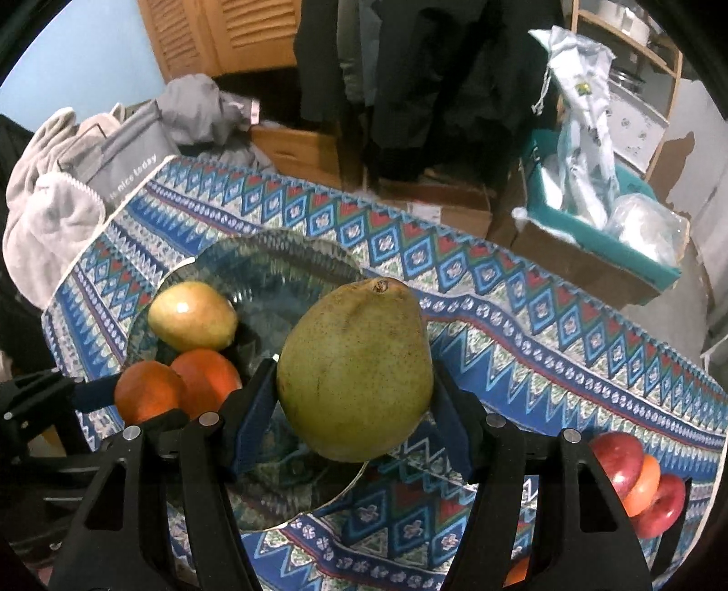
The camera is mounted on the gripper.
Question: Estimate the green pear's real width, not how big it looks in the image. Report lengths in centimetres. Number only.
Answer: 6

Question: Determine whether the green pear or the apple is closer to the camera.
Answer: green pear

